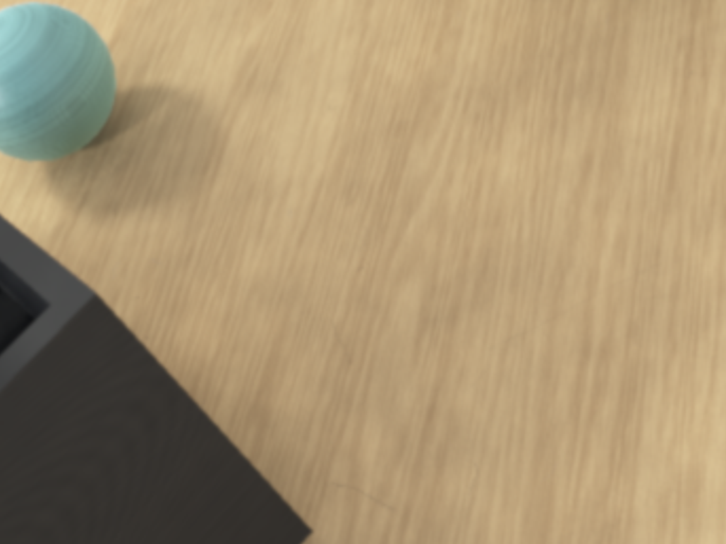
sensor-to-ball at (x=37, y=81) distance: 513 millimetres
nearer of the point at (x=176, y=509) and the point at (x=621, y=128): the point at (x=176, y=509)
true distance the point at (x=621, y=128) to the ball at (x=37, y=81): 222 millimetres
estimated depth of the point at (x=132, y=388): 329 millimetres
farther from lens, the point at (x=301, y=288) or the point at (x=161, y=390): the point at (x=301, y=288)
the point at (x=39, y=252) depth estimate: 329 millimetres
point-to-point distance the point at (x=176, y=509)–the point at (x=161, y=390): 39 millimetres
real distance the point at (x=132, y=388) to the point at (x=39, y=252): 41 millimetres
